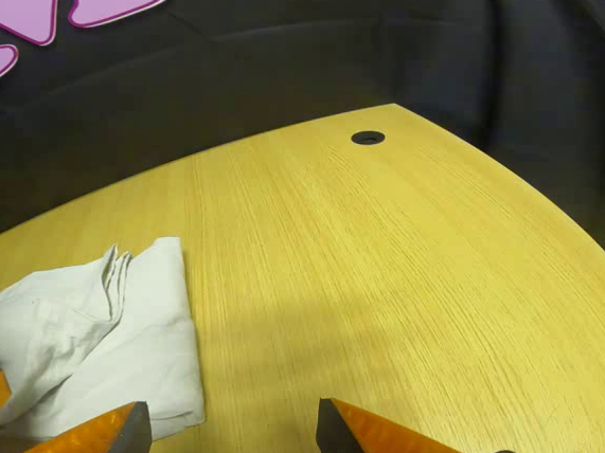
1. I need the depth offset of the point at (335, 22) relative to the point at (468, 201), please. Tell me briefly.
The difference in camera distance, the point at (335, 22) minus the point at (468, 201), is 0.105 m.
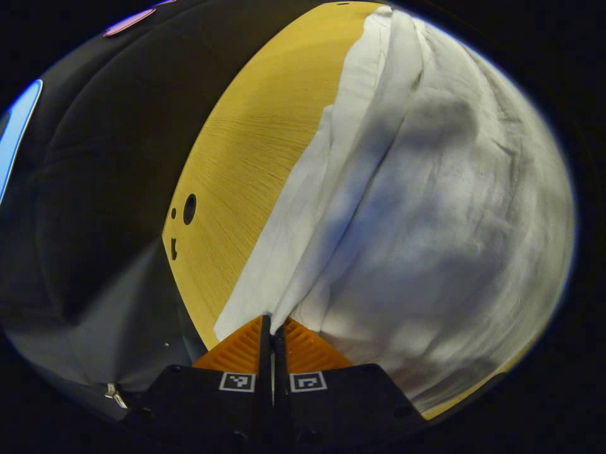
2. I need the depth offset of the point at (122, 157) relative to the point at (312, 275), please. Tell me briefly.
The difference in camera distance, the point at (122, 157) minus the point at (312, 275), is 0.103 m.
